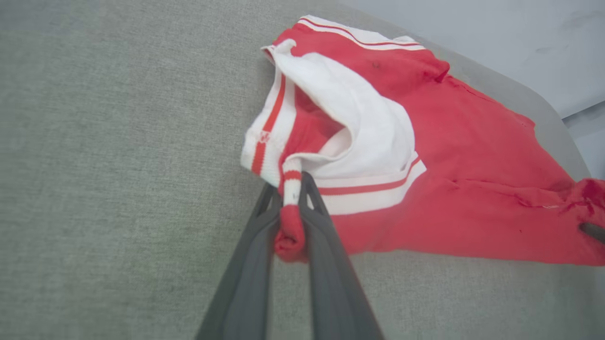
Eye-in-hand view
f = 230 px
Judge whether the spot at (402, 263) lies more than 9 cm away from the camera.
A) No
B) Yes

B

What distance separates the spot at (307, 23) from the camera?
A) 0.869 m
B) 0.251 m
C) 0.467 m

B

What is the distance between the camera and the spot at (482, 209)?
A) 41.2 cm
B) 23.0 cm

B

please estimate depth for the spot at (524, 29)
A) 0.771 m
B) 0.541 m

B

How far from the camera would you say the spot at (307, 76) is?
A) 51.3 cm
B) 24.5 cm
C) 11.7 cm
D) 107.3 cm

C

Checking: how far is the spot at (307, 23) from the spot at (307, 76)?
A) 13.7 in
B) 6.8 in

B

